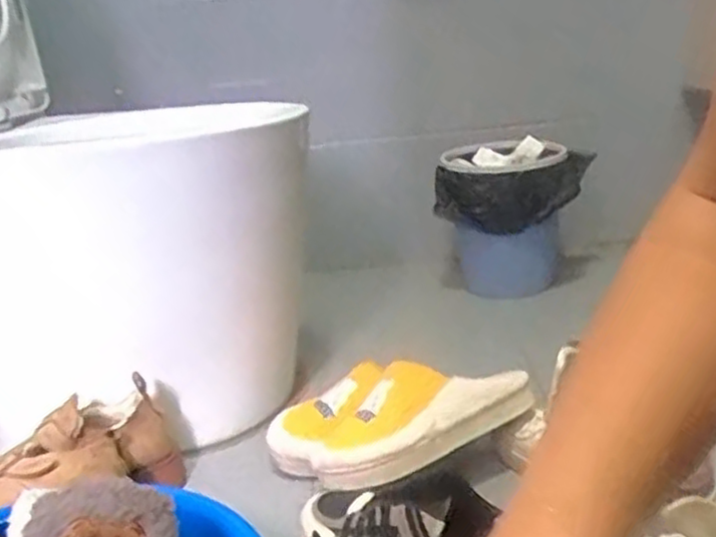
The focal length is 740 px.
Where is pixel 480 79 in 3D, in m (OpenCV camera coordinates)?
(0.255, -0.392, 1.531)

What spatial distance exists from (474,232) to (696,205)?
0.865 m

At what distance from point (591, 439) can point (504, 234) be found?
3.086ft

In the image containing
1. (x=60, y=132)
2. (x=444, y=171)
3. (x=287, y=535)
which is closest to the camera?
(x=287, y=535)

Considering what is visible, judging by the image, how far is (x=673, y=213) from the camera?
0.336 meters

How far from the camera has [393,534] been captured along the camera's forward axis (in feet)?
2.017

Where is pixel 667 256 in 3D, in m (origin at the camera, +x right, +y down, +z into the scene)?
(0.136, -0.005, 0.324)

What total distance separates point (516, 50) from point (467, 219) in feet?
1.770

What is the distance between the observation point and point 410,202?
1.532 meters

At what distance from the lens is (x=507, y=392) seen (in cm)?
77.9

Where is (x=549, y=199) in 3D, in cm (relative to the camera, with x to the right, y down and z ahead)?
(31.6, -11.4, 122.0)

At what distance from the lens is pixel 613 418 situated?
28.0 centimetres

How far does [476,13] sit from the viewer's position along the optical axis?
4.793ft

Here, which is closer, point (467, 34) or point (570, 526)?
point (570, 526)

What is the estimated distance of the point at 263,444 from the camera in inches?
35.28

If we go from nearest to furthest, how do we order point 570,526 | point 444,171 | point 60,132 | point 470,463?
point 570,526 < point 470,463 < point 60,132 < point 444,171

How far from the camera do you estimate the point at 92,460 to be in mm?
720

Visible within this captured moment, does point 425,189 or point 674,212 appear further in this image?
point 425,189

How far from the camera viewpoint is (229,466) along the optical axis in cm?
86.2

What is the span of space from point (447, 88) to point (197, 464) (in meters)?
0.948

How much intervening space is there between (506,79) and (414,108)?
0.767 feet

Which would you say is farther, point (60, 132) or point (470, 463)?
point (60, 132)

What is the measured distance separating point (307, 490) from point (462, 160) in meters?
0.664
